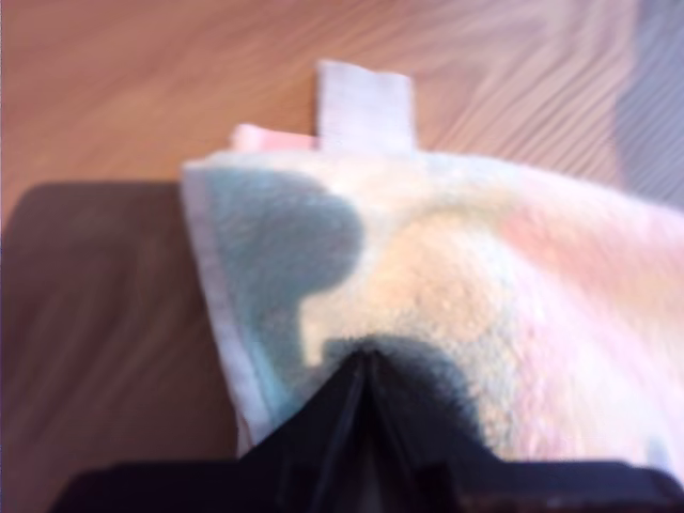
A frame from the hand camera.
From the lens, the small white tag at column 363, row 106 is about 6.1 inches away.
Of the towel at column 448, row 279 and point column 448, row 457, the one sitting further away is the towel at column 448, row 279.
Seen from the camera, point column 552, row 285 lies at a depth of 5.6 inches.
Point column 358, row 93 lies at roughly 6.1 inches from the camera.
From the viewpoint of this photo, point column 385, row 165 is 5.6 inches away.
